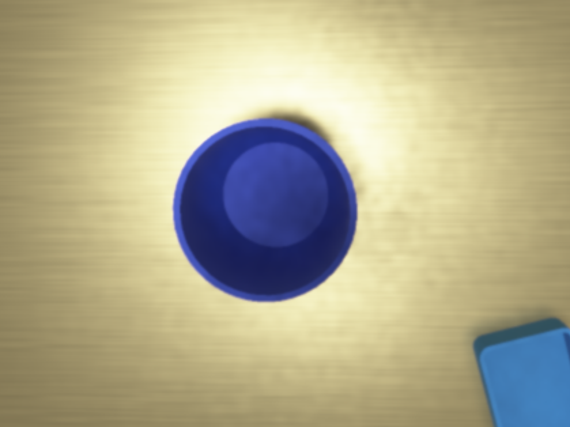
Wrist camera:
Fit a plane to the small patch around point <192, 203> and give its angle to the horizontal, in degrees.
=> 85
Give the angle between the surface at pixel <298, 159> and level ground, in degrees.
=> 1
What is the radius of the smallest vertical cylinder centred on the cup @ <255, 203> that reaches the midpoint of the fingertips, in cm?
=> 4.7
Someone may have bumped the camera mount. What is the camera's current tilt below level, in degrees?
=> 80
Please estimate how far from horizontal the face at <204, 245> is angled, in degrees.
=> 85
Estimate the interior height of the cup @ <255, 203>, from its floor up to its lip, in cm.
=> 5.1
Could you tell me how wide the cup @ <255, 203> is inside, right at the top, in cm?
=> 6.7
